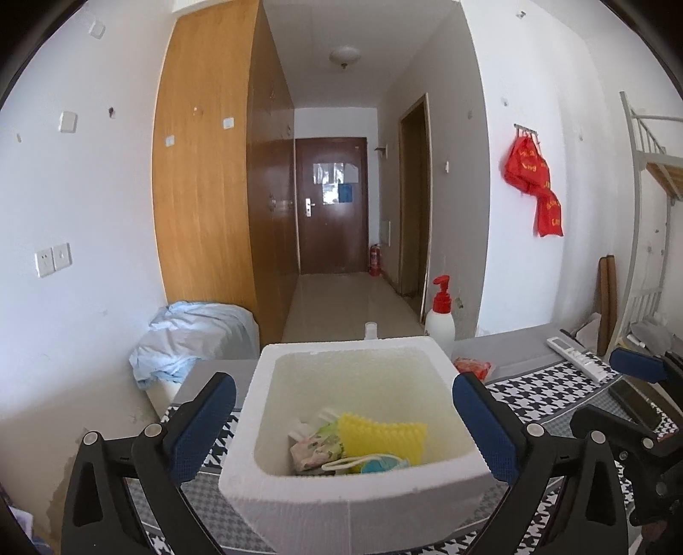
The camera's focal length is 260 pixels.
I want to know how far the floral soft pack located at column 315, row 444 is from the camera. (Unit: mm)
241mm
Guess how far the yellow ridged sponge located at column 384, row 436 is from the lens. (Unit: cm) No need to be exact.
18cm
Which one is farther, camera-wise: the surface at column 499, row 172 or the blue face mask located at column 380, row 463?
The surface at column 499, row 172
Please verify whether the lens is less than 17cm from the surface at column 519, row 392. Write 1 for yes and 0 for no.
0
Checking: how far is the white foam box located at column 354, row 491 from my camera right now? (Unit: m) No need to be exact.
0.11m
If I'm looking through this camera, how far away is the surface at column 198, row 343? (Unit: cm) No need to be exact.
103cm
